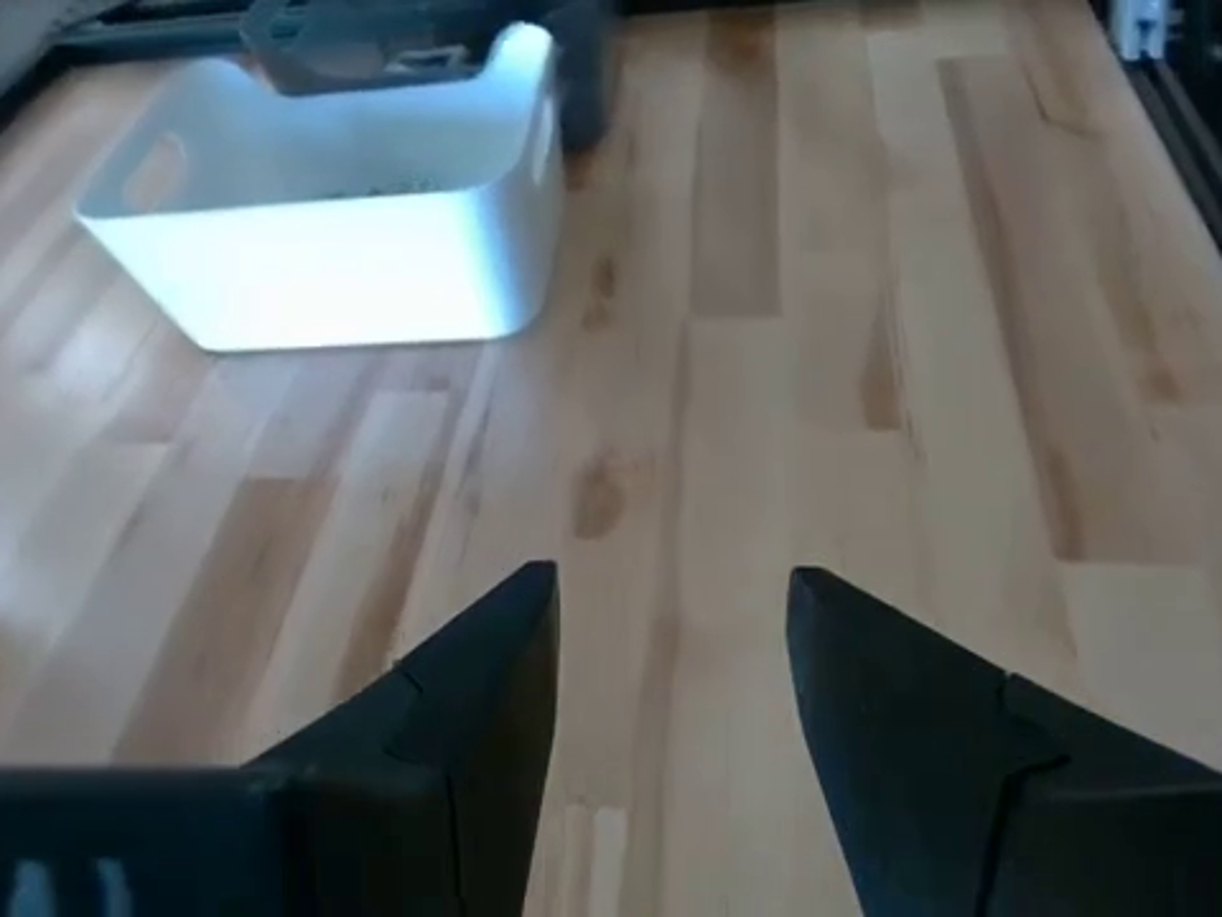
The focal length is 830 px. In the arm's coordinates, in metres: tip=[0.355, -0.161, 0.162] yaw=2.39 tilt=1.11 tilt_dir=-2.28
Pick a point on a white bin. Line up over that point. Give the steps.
White bin: at (339, 217)
Spot straight below the gripper: below the image
Gap right in the image ≈ -0.122 m
Gap up in the image ≈ 0.231 m
Image right, in the arm's axes = (cos(yaw), sin(yaw)) = (cos(2.39), sin(2.39)) = (-0.731, 0.683)
Image up, in the arm's axes = (-sin(yaw), cos(yaw)) = (-0.683, -0.731)
Move = gap right × image right + gap up × image up = -0.122 × (-0.731, 0.683) + 0.231 × (-0.683, -0.731) = (-0.069, -0.252) m
New position = tip + move = (0.355, -0.161) + (-0.069, -0.252) = (0.286, -0.413) m
Length of the move = √((-0.069)² + (-0.252)²) = 0.261 m
Lined up before moving (within 0.02 m)? 0.261 ≥ 0.02, so no
